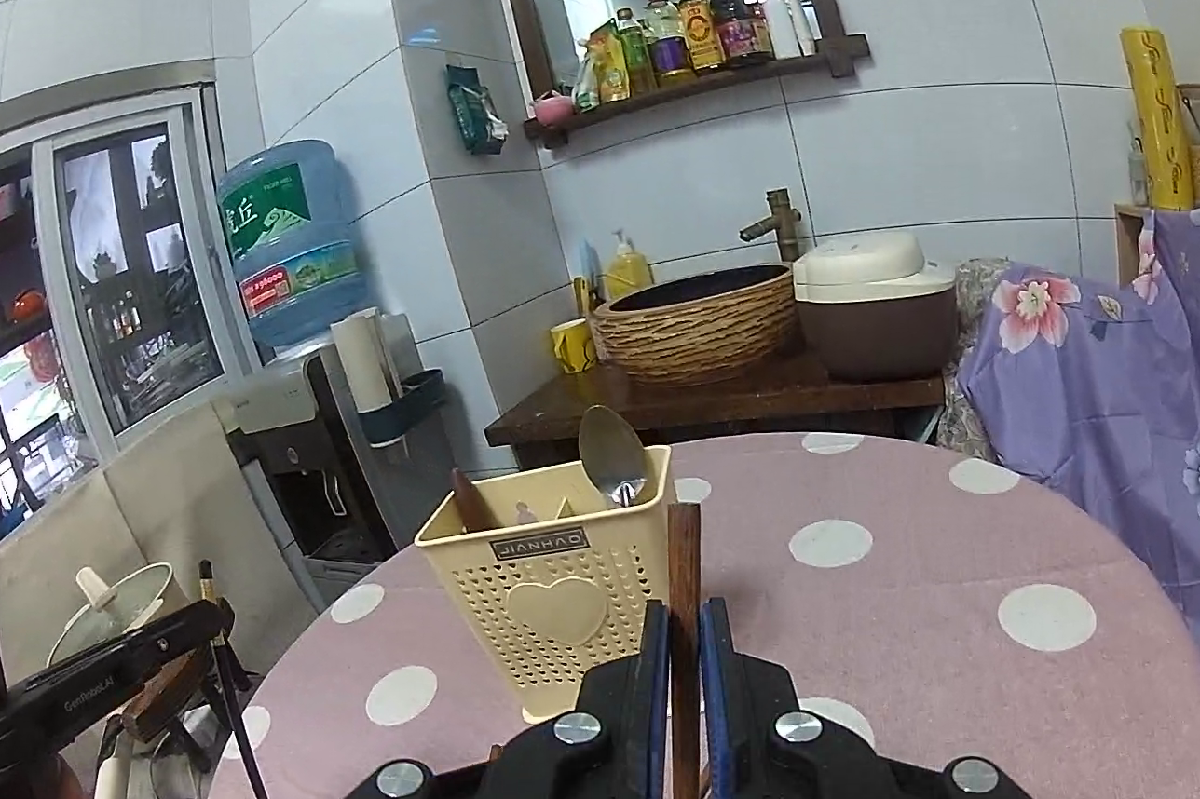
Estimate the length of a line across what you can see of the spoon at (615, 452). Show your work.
True size ≈ 3.6 cm
Opposite edges: (585, 471), (638, 439)
Size in the image = sqrt((638 - 585)^2 + (471 - 439)^2) = 62 px
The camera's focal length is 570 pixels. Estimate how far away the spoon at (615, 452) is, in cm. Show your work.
Distance = focal length * true size / size in the image = 570 * 3.6 / 62 = 33.1 cm
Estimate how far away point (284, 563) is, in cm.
103.4
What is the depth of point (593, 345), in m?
1.23
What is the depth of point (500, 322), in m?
1.08
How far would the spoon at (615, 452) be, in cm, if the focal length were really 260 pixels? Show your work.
Distance = focal length * true size / size in the image = 260 * 3.6 / 62 = 15.1 cm
